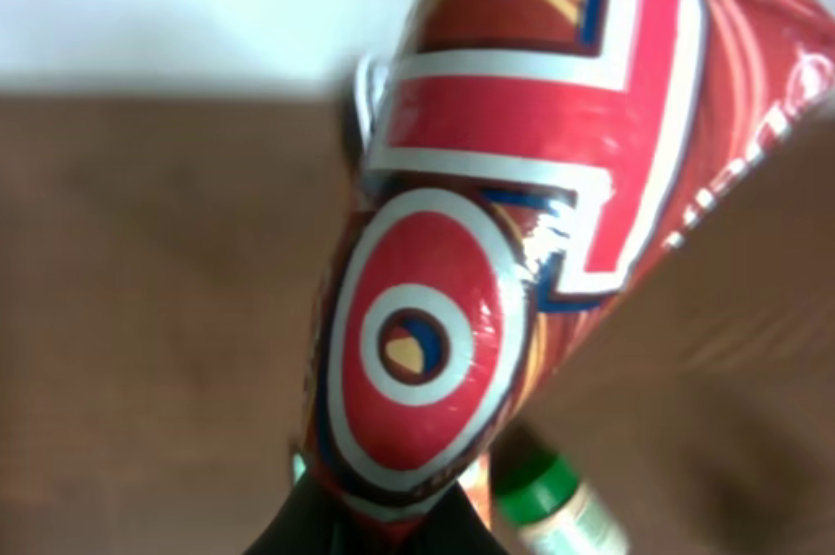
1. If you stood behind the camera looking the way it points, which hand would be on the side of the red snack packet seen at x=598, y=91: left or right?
right
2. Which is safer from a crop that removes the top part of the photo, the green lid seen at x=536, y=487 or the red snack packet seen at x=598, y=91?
the green lid
